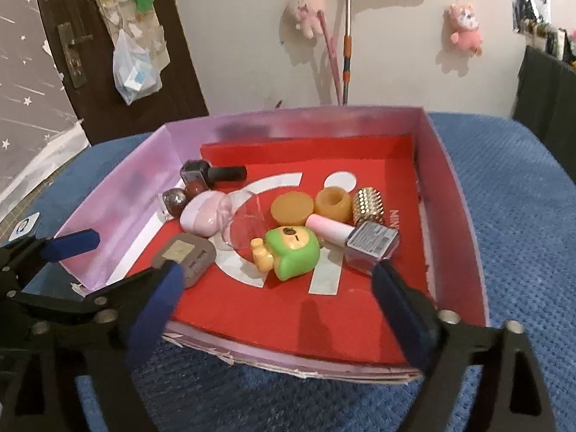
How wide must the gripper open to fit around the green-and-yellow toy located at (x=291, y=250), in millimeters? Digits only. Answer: 48
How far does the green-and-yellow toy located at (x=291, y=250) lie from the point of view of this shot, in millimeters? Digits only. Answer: 175
